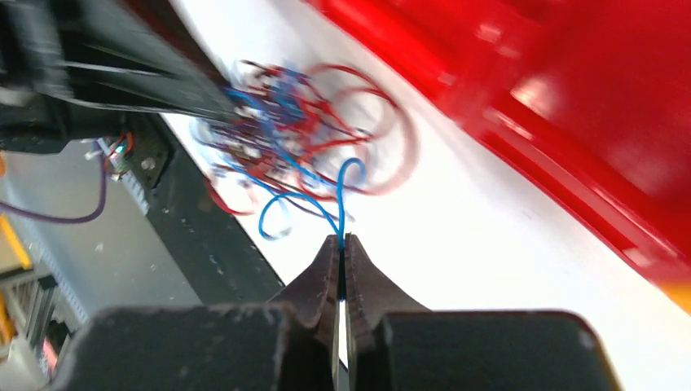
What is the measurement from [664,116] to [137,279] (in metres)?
0.57

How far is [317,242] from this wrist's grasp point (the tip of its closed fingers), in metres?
0.15

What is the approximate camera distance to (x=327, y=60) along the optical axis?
10.13 inches

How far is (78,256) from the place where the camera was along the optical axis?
0.59m

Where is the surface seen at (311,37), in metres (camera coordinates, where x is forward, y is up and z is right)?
(0.260, 0.119, -0.026)

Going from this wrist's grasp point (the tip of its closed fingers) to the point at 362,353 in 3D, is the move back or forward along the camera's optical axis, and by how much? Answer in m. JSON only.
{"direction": "back", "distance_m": 0.101}

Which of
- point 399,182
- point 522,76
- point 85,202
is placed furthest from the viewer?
point 85,202

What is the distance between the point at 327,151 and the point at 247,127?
8.0 cm

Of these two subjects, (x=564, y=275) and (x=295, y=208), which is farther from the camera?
(x=295, y=208)

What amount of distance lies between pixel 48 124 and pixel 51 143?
2.0cm

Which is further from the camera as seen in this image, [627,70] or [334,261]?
[627,70]

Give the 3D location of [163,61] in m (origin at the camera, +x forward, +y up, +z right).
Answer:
(0.165, 0.065, -0.087)

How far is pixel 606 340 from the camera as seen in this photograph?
0.662 ft

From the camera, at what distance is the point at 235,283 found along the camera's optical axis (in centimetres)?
37.3

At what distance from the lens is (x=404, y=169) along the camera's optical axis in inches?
9.62

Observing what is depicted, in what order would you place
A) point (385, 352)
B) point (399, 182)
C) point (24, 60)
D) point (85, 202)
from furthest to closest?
point (85, 202)
point (399, 182)
point (24, 60)
point (385, 352)

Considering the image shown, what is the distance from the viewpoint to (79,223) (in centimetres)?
55.8

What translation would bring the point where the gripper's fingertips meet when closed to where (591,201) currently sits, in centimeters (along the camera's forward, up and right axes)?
(0.8, 1.6, 11.2)

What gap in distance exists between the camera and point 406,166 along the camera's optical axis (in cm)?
24.3

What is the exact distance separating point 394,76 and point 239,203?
19.5 centimetres

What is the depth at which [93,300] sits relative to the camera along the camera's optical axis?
597 mm

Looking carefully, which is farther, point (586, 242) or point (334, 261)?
point (586, 242)

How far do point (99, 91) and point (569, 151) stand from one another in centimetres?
22.9

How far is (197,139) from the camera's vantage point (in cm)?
35.5

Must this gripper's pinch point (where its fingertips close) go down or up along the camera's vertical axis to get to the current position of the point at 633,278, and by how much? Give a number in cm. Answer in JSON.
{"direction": "down", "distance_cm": 2.6}

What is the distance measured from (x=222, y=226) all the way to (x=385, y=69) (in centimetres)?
23.2

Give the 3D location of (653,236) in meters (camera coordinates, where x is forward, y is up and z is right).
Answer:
(0.146, -0.016, 0.129)
